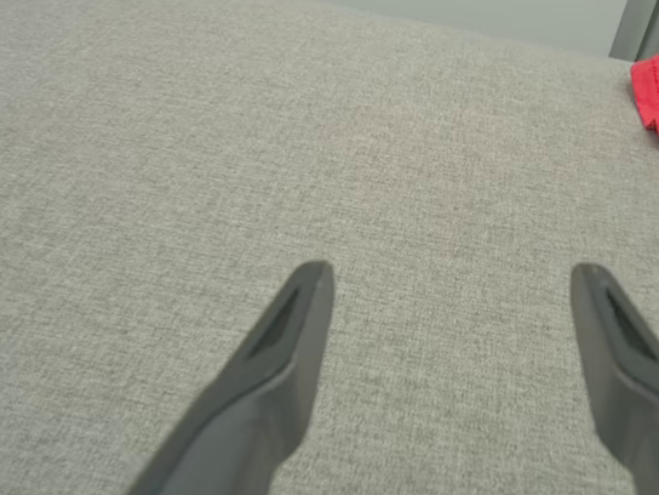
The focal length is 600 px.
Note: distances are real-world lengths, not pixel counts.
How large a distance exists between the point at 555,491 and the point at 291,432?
4.03 inches

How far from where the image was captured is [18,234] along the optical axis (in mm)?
223

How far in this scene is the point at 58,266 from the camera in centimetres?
21.1

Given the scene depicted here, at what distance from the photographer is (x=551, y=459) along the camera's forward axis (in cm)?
15.8

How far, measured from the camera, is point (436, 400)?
17.2 cm

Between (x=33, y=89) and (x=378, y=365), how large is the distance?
0.714ft

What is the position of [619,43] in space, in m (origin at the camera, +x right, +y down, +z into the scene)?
(0.331, -0.236, 0.624)

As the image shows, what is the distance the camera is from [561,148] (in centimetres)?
26.4

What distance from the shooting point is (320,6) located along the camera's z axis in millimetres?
398

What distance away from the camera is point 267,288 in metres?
0.20

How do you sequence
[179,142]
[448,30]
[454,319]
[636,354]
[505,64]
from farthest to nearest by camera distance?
[448,30] > [505,64] > [179,142] > [454,319] > [636,354]

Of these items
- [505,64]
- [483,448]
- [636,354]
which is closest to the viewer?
[636,354]

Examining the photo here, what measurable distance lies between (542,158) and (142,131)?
175 mm

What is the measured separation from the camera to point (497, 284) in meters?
0.20

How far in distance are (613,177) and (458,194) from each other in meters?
0.07

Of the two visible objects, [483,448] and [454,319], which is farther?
[454,319]

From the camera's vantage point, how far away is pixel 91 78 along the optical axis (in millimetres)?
302

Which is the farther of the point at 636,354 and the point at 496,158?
the point at 496,158

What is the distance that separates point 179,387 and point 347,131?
14.0 cm

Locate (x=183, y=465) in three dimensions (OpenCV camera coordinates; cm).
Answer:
(-1.6, 2.5, 7.0)

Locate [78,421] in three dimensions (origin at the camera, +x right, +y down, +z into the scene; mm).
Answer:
(-67, 47, 171)

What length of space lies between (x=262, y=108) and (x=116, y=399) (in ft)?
0.50

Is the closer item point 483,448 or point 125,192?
point 483,448
